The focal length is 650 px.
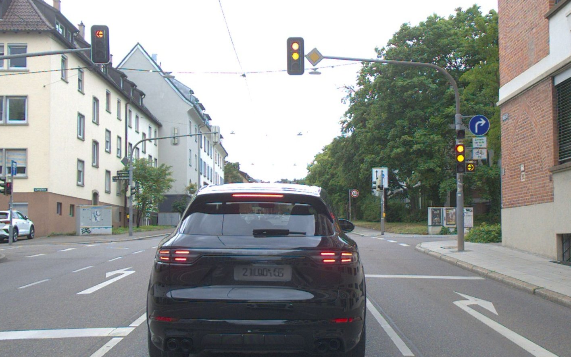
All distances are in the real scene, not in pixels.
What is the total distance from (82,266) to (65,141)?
24533mm

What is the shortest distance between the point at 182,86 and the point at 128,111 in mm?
15457

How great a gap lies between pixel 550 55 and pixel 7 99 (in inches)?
1226

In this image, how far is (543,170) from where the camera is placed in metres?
16.7

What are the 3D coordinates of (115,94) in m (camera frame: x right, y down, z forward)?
(-13.32, -6.28, 51.83)

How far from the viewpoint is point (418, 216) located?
167 feet

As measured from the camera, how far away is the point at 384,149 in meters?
42.8

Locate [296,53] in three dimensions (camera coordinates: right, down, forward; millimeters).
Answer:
(329, -3504, 19274)

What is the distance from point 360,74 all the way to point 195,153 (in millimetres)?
26418

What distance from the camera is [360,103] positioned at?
155 feet

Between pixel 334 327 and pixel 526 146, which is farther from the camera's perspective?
pixel 526 146

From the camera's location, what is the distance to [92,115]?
150ft

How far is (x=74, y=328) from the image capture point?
26.0 feet

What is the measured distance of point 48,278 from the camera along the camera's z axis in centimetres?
1418

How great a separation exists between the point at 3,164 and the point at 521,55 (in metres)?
29.7

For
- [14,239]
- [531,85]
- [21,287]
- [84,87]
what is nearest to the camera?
[21,287]

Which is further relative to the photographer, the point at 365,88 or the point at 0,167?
the point at 365,88

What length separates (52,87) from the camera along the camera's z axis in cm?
3787

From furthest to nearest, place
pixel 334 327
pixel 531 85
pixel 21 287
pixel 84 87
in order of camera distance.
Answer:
1. pixel 84 87
2. pixel 531 85
3. pixel 21 287
4. pixel 334 327

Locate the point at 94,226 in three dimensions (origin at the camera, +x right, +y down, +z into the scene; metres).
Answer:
(-11.19, 2.65, 38.43)

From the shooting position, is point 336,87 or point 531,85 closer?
point 531,85

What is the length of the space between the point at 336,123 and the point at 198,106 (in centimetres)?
2332

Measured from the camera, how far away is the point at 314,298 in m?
5.24
